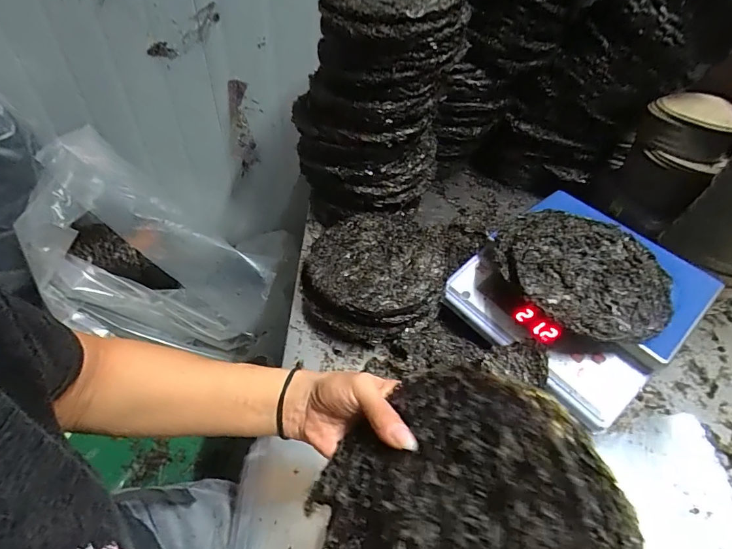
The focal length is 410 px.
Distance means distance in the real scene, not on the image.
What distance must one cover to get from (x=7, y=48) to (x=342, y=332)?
104.6 cm

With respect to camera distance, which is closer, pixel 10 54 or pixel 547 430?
pixel 547 430

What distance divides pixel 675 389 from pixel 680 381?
20 mm

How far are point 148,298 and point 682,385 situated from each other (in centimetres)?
111.0

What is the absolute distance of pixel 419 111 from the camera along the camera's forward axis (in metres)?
0.629

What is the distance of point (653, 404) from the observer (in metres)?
0.557

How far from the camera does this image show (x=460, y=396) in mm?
290

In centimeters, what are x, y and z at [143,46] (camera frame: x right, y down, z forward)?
(-49.0, -50.3, 91.1)

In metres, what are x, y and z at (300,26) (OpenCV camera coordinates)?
(-0.141, -0.536, 0.885)

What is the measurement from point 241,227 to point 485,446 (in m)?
1.066

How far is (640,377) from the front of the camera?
50.5 centimetres

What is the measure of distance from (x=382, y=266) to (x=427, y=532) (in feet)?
1.324

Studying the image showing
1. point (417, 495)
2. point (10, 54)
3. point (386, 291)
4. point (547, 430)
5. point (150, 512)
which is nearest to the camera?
point (547, 430)

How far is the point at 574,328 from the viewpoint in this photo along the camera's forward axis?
483mm

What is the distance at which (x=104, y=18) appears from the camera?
0.869 m

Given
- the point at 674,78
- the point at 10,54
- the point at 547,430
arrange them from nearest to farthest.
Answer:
1. the point at 547,430
2. the point at 674,78
3. the point at 10,54

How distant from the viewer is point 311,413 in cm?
35.9

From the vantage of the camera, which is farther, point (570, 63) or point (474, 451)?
point (570, 63)

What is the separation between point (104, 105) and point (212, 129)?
244mm

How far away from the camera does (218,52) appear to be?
35.93 inches

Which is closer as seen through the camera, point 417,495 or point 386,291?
point 417,495

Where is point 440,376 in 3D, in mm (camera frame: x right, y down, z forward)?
(58, 80, 316)

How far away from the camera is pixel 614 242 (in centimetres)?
57.7
